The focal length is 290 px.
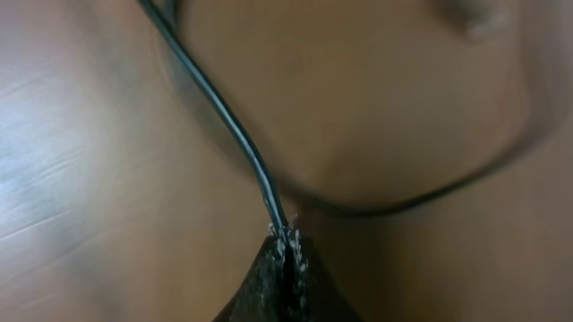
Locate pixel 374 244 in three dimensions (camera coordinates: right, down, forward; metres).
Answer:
(0.042, 0.040, 0.135)

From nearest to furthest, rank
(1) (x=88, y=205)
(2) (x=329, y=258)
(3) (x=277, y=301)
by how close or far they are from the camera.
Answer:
(3) (x=277, y=301)
(1) (x=88, y=205)
(2) (x=329, y=258)

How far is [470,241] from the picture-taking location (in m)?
0.154

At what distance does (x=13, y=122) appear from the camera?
96 millimetres

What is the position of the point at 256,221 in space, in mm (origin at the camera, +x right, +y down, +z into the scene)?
(-11, 25, 119)

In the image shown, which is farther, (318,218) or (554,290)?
(554,290)

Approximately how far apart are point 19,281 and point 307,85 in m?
0.127

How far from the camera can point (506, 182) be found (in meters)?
0.166

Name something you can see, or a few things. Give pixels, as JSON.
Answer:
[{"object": "black cable", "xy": [228, 118]}]

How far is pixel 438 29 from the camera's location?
0.161m

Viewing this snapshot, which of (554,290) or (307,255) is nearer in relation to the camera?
(307,255)

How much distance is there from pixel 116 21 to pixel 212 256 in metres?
0.097

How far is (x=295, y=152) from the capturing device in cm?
12.7

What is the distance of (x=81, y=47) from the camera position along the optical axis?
0.343 feet

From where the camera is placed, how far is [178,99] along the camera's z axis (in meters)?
0.114

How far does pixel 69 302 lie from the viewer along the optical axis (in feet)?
0.316

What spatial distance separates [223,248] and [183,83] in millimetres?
67
